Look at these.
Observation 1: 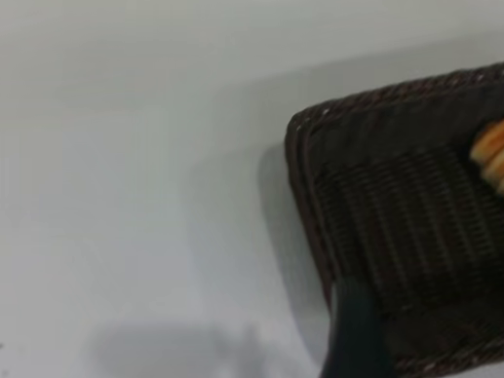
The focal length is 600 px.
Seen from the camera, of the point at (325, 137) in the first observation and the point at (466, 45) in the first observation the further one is the point at (466, 45) in the first observation.
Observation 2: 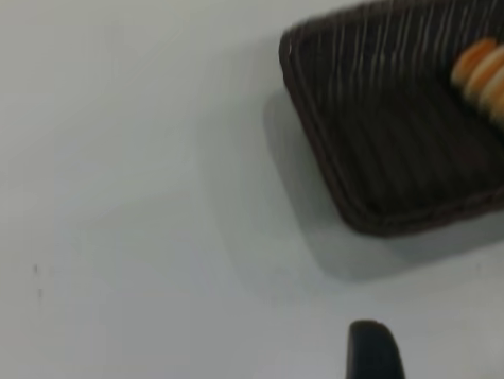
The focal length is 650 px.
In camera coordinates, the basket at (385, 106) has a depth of 60.9 cm.
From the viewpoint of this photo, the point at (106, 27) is 66.4 cm away.
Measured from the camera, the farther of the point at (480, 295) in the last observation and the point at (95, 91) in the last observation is the point at (95, 91) in the last observation.
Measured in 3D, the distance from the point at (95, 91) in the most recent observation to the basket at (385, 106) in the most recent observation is 27.4 cm.
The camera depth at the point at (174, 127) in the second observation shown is 61.1 cm.
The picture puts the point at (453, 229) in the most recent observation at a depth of 56.6 cm.
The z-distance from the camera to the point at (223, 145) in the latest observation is 60.3 cm.
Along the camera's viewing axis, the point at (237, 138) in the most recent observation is 60.7 cm out.
